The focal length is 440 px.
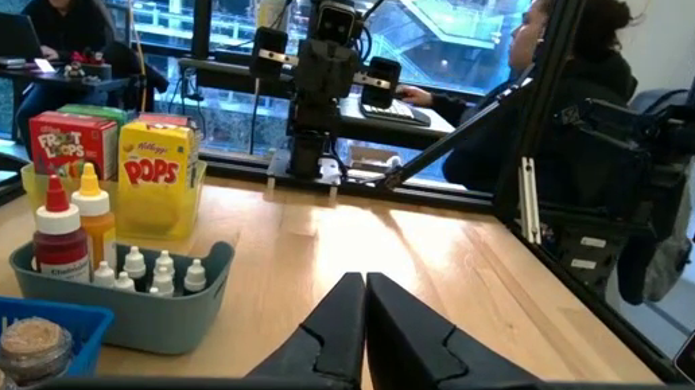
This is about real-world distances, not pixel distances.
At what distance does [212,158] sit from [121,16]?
2.529 m

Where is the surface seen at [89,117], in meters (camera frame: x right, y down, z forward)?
(-0.285, -0.086, 0.467)

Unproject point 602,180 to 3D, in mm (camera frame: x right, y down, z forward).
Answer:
(478, -25, 848)

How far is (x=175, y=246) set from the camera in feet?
1.585

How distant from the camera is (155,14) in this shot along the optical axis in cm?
308.3

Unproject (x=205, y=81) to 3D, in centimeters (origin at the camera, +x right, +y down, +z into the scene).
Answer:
(-39.0, -31.1, 118.4)

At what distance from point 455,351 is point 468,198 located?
78.0 cm

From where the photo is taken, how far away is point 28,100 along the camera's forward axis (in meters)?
2.324

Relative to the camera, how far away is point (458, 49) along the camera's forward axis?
3539 mm

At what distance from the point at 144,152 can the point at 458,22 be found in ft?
11.484

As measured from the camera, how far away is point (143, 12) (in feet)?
10.080

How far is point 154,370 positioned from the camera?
0.996 feet

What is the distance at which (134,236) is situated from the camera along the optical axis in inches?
19.03

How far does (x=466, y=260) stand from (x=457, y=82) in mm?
3263

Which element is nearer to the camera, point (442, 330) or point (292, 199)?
point (442, 330)

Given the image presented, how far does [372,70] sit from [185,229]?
309 mm

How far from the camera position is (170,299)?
0.299 metres

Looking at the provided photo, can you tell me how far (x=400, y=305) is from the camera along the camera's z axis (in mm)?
85

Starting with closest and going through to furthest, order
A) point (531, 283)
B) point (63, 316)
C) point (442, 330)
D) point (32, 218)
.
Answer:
1. point (442, 330)
2. point (63, 316)
3. point (32, 218)
4. point (531, 283)

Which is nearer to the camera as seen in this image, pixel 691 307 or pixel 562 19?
pixel 562 19

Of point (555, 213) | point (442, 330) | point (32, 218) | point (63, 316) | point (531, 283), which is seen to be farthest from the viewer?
point (555, 213)

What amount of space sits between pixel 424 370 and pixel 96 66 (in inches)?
91.48

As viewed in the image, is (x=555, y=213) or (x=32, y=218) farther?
(x=555, y=213)
